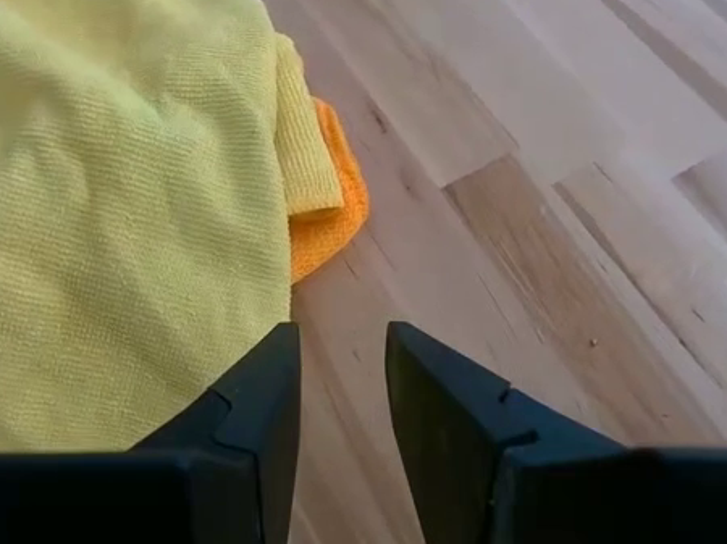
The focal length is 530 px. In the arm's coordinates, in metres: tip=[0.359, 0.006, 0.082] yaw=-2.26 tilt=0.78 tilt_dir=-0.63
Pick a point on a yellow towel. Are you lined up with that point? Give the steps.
Yellow towel: at (67, 205)
Spot straight below the gripper: (346, 408)
Error right in the image ≈ -0.088 m
Error up in the image ≈ 0.055 m
Image right, in the arm's axes = (cos(yaw), sin(yaw)) = (cos(-2.26), sin(-2.26)) = (-0.636, -0.772)
Image up, in the arm's axes = (-sin(yaw), cos(yaw)) = (0.772, -0.636)
Move = error right × image right + error up × image up = -0.088 × (-0.636, -0.772) + 0.055 × (0.772, -0.636) = (0.098, 0.033) m
Target = tip + move = (0.359, 0.006) + (0.098, 0.033) = (0.457, 0.039) m
Distance to move = √(0.098² + 0.033²) = 0.103 m
Lined up (within 0.02 m)? 0.103 ≥ 0.02, so no
